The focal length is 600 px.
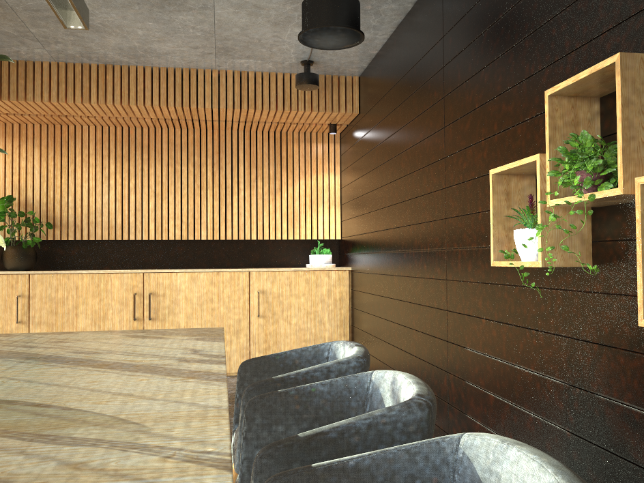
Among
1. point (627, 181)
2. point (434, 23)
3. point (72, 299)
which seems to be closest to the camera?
point (627, 181)

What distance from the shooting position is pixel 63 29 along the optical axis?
558cm

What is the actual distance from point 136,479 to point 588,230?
2.14 meters

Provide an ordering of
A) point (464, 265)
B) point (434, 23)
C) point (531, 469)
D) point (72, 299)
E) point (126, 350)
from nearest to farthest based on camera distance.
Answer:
point (531, 469), point (126, 350), point (464, 265), point (434, 23), point (72, 299)

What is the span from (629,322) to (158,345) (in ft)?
7.34

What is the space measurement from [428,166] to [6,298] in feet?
16.4

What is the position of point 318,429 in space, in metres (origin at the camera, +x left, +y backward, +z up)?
(0.01, -1.82, -0.57)

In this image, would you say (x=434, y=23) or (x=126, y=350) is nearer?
(x=126, y=350)

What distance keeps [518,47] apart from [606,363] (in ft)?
5.72

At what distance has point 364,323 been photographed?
22.3 feet

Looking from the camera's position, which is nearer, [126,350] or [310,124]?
[126,350]

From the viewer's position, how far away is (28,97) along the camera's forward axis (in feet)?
21.0

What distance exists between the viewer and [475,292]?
12.6 feet

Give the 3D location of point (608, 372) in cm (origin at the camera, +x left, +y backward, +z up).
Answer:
(-120, -251, -55)

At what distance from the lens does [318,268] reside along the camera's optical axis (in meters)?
7.39

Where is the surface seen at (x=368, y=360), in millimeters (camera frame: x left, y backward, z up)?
(-216, -2830, -558)

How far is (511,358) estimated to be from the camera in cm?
336

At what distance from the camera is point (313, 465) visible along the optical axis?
153 centimetres

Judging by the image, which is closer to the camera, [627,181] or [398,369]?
[627,181]

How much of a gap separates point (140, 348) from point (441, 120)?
2656 millimetres

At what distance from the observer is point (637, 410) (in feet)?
7.67

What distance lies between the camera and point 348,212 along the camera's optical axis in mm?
7644

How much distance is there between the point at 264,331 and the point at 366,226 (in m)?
1.82
